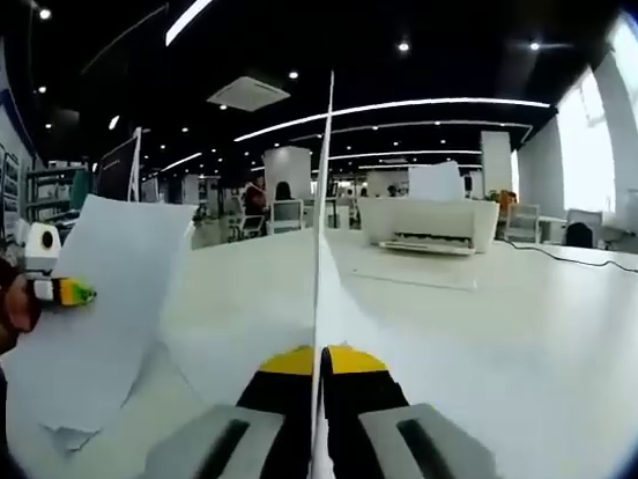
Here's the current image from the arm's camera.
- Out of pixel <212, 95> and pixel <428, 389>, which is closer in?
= pixel <428, 389>
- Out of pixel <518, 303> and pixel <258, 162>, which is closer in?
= pixel <518, 303>
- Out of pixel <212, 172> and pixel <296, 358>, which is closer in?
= pixel <296, 358>
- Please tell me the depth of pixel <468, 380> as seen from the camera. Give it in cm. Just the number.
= 15.0
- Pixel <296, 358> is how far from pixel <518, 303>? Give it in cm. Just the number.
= 35.2
